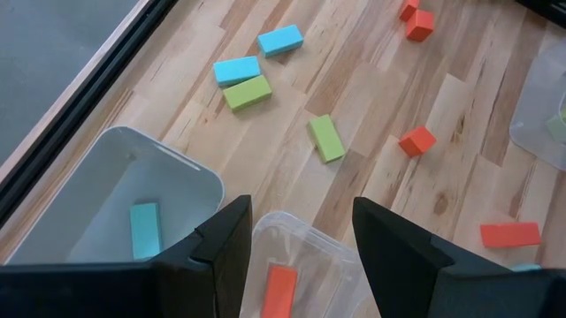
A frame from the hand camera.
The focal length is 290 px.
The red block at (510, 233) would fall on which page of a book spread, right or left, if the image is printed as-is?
right
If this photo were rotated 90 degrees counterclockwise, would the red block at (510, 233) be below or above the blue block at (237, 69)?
above
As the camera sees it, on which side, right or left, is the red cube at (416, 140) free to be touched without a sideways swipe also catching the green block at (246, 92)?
right
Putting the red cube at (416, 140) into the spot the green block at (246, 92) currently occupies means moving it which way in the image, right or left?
left
